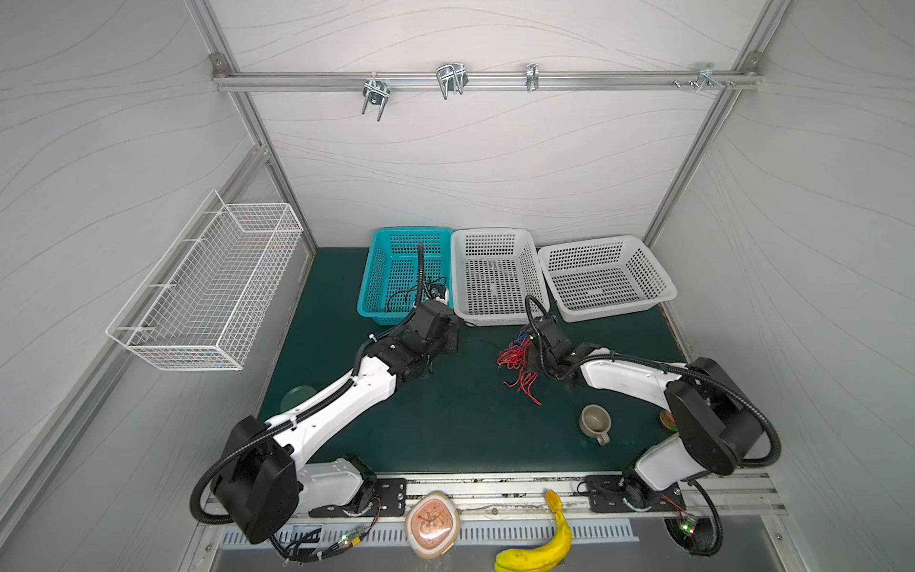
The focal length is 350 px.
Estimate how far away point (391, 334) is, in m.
0.624
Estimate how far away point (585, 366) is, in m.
0.631
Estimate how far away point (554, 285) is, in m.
1.038
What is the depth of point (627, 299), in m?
1.020
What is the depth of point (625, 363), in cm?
58.9
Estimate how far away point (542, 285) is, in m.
1.018
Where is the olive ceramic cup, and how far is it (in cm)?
(595, 421), 85.6 cm
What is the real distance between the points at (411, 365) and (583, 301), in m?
0.626
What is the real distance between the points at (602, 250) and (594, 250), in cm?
2.7
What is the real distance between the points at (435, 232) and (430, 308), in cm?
58.4
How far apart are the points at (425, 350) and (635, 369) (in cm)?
35.1
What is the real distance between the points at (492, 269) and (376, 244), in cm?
46.2
